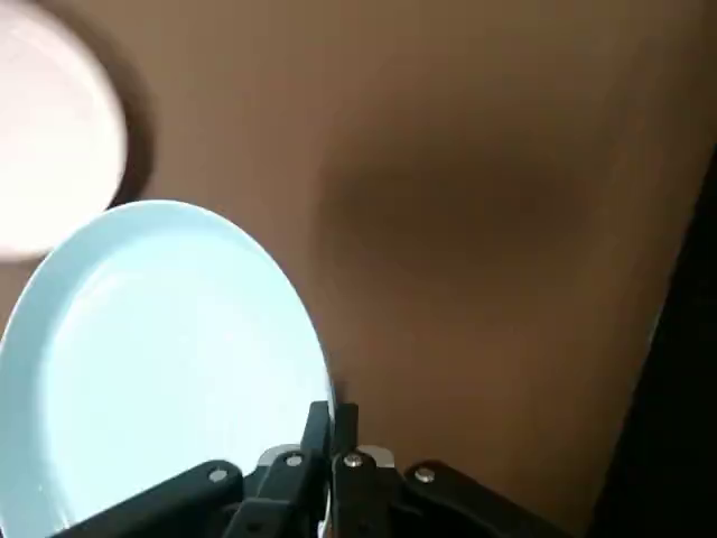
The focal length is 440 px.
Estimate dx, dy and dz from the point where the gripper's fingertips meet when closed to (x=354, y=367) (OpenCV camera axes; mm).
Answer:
(3, 38, 263)

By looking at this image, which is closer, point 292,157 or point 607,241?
point 292,157

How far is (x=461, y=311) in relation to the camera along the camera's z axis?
41.8 centimetres

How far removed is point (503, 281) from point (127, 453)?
342 mm

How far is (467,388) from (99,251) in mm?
367

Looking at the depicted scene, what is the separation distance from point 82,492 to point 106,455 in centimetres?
1.9

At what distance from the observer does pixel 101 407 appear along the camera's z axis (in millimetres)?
177

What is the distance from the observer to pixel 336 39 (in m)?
0.34

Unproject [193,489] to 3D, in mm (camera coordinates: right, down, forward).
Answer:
(-37, 49, 96)

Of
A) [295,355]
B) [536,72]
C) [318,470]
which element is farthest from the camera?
[536,72]

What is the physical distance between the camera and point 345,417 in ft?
0.44

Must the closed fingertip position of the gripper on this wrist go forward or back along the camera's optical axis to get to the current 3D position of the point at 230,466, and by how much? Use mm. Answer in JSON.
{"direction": "back", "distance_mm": 49}

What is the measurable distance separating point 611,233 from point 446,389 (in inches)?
8.75

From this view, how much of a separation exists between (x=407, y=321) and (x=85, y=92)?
0.32 metres

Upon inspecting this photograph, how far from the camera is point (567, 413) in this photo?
0.47 m

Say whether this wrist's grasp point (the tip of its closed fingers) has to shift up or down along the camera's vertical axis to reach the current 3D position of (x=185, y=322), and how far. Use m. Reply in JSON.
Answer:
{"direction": "up", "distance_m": 0.034}

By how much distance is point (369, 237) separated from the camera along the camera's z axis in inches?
15.25

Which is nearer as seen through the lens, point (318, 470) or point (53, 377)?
point (318, 470)

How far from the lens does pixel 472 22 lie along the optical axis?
0.35m

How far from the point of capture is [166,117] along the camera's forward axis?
34.2 centimetres

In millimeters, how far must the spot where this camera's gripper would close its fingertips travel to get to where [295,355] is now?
28

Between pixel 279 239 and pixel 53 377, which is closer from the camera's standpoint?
pixel 53 377

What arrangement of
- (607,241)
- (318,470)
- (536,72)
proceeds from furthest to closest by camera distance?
(607,241)
(536,72)
(318,470)

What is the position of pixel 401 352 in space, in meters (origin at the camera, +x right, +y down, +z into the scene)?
(0.040, 0.079, 0.421)

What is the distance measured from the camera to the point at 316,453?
11.6 centimetres

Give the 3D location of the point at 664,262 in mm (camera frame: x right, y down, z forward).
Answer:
(309, -8, 436)

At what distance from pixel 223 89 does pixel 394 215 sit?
0.17m
